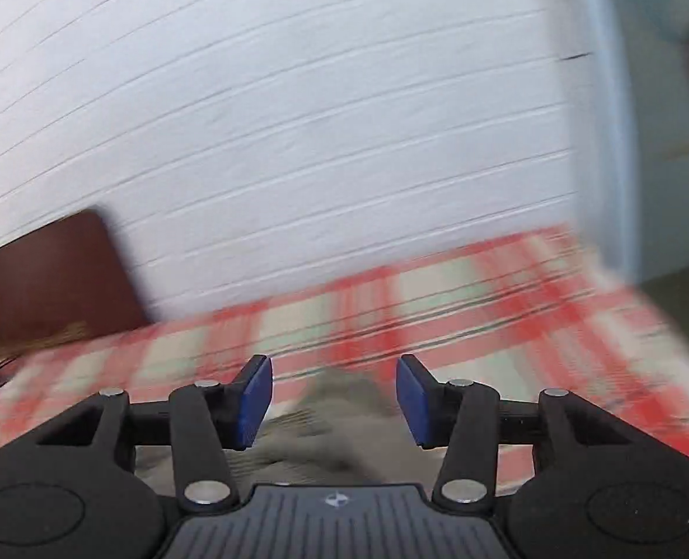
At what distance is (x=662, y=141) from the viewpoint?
573 mm

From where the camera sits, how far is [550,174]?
642 millimetres

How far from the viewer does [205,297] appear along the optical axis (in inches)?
29.68

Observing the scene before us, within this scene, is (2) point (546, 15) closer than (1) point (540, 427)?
No

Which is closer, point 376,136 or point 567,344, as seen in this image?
point 567,344

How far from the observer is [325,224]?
69.1 centimetres

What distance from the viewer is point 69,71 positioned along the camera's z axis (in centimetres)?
57.5

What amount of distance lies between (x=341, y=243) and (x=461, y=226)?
0.20m

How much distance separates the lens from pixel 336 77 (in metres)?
0.59

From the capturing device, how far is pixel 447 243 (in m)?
0.64

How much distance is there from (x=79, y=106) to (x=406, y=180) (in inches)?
22.23

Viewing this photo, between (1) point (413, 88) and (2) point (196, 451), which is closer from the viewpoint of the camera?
(2) point (196, 451)

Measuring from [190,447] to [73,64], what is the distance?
766 mm

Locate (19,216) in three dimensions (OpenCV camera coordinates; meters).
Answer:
(-0.646, -0.117, 0.690)

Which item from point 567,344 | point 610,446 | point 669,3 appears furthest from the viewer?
point 669,3

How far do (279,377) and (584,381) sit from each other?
12.27 inches

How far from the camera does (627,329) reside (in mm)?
347

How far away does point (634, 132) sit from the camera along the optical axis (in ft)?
1.88

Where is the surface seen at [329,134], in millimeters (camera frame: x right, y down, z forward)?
(-23, -216, 630)

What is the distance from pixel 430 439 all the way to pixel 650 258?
0.79 meters

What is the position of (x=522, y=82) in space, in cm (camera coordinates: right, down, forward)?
(27.3, -29.7, 58.1)

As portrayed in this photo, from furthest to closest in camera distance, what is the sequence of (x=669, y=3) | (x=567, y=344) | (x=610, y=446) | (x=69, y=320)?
(x=69, y=320) → (x=669, y=3) → (x=567, y=344) → (x=610, y=446)

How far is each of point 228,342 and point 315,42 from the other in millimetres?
444
